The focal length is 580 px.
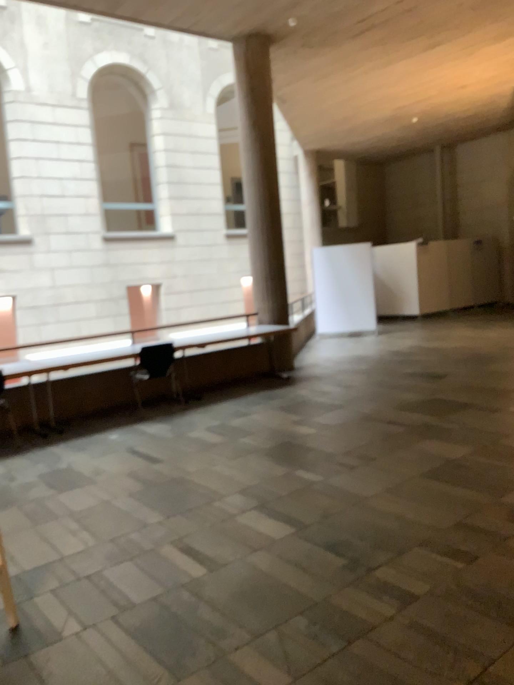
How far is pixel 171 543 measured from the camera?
3320 millimetres

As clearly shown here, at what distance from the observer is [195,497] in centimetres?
397

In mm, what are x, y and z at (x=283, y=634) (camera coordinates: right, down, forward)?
(106, 1210, 2381)

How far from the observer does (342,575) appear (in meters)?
2.81

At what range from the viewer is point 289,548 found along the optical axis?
10.3 ft

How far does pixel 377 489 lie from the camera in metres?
3.83

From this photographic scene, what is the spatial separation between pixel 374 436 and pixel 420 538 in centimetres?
185

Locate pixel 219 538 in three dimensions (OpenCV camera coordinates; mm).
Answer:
(-222, 1138, 3334)

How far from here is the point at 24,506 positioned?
407 cm

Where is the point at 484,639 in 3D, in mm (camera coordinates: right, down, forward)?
(882, 1165, 2252)

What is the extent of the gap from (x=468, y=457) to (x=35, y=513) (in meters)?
3.10

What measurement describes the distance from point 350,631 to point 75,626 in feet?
4.00

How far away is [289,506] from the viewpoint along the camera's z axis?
3.70 m

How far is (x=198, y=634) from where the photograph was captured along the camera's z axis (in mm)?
2434

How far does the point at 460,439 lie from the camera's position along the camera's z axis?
4676 mm
